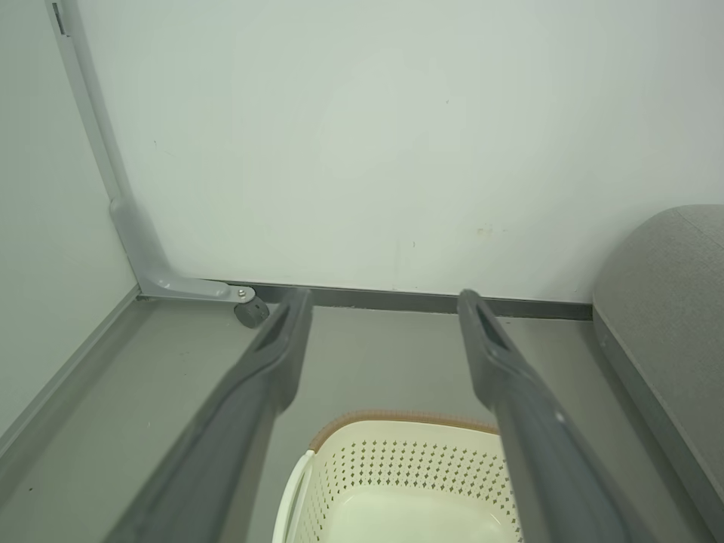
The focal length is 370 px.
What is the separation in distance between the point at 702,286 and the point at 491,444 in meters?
0.36

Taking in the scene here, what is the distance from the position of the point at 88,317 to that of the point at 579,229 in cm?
84.7

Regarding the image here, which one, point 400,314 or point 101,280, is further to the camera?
point 400,314

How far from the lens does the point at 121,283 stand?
25.35 inches

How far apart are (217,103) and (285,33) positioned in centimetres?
14.4

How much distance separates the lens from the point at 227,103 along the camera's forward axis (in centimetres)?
56.2

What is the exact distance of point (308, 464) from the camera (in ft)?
1.24

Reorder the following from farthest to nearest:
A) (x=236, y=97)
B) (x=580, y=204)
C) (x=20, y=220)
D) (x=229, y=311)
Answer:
(x=229, y=311) > (x=580, y=204) > (x=236, y=97) > (x=20, y=220)

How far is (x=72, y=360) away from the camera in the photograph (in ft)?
1.77

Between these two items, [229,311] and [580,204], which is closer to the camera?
[580,204]

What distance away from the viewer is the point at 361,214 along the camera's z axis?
2.165ft

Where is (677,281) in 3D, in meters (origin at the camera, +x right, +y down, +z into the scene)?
(0.461, 0.014, 0.497)

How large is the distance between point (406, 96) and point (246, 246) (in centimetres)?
38.9

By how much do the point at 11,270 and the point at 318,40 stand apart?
1.595 feet

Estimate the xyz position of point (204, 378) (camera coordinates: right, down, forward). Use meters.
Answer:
(-0.264, 0.179, 0.615)

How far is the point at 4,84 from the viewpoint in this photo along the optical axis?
417 mm

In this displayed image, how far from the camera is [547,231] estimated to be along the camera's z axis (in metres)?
0.67

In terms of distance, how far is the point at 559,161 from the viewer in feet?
1.94

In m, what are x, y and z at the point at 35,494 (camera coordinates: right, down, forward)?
(-0.418, 0.285, 0.452)

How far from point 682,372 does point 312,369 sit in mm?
564

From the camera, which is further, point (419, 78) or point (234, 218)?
point (234, 218)

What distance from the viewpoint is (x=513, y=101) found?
0.54 meters

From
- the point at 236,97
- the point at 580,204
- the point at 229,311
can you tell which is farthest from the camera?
the point at 229,311
